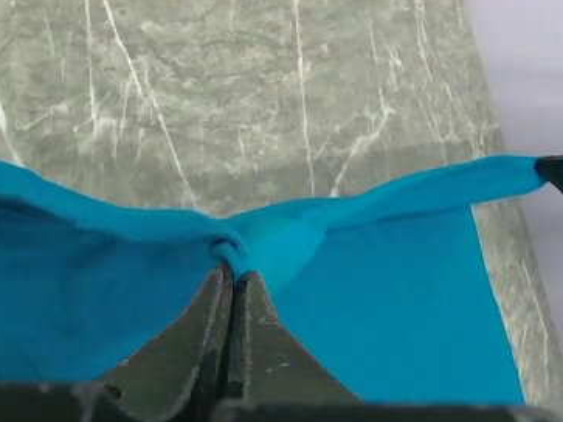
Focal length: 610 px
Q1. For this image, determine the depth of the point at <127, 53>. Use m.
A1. ~0.407 m.

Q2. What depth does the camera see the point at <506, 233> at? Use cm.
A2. ~74.2 cm.

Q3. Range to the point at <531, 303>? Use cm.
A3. ~74.8 cm.

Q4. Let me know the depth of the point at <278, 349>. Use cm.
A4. ~9.3 cm.

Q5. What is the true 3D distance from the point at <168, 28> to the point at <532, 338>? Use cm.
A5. ~56.0 cm.

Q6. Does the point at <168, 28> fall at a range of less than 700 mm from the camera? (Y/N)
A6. Y.

